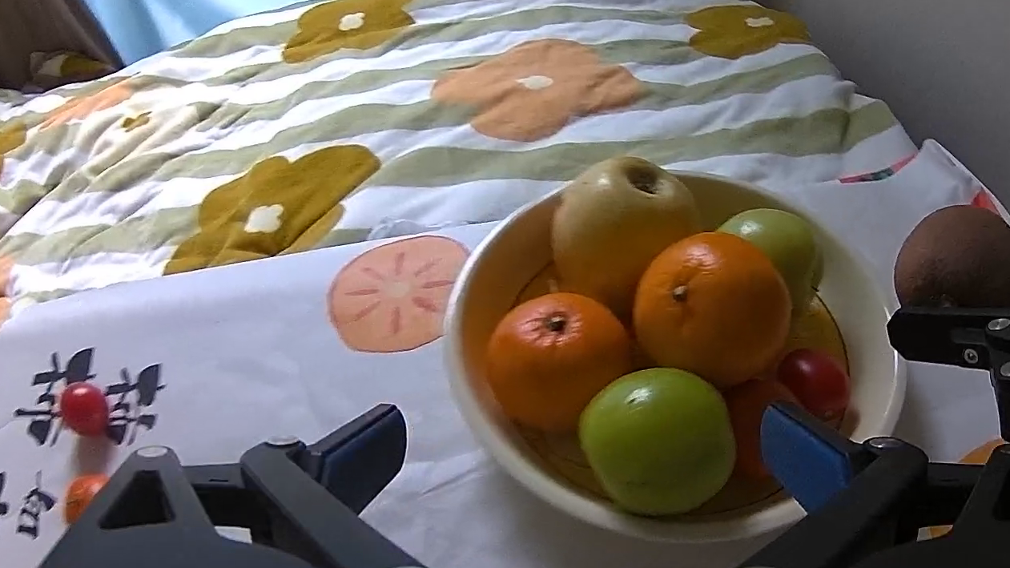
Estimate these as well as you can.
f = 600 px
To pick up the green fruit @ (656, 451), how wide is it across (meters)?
roughly 0.050 meters
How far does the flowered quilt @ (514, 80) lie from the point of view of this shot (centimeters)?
roughly 82.5 centimeters
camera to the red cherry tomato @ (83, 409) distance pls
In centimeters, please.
roughly 22.4 centimeters
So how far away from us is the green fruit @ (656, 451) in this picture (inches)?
roughly 7.3 inches
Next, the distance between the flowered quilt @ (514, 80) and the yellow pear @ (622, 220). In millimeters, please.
roughly 639 millimeters
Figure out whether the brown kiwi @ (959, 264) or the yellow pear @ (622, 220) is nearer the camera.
the brown kiwi
